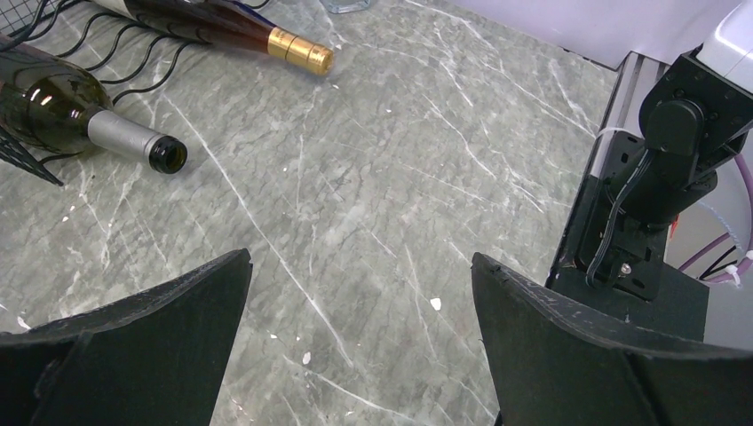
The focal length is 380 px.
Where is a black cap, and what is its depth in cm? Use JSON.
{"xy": [168, 154], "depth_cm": 28.9}
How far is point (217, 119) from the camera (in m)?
0.38
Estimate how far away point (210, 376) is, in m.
0.12
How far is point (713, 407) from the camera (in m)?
0.05
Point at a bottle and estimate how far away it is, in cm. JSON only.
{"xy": [59, 117], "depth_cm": 28.5}
